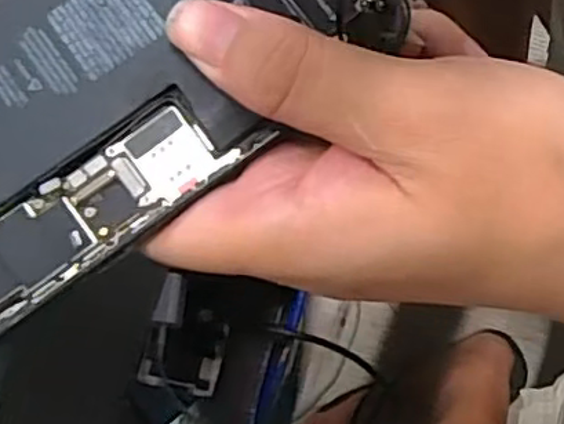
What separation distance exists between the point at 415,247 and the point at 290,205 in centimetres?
3.1

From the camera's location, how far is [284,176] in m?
0.190

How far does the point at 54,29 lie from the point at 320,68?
0.239 ft

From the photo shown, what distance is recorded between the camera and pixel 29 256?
0.198 meters

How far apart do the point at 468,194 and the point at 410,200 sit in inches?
0.51

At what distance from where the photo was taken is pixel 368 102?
0.563 ft

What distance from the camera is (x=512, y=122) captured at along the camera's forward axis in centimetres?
16.6

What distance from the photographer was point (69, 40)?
204 mm

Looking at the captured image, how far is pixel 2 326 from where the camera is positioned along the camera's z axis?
195 millimetres

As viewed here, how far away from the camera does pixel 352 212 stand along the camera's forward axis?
176mm

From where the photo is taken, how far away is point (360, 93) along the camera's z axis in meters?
0.172

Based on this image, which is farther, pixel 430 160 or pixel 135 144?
pixel 135 144

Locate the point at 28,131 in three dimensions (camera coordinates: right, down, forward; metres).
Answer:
(-0.061, -0.020, 0.202)

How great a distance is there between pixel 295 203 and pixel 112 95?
0.184ft

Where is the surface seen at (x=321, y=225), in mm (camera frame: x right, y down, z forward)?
(10, 3, 178)

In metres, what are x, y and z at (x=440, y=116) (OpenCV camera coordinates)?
(0.035, -0.021, 0.167)

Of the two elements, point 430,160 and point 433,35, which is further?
point 433,35

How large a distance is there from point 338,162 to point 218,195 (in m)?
0.032

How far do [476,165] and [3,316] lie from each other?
11.5 cm

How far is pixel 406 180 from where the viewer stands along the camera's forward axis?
17.3 centimetres
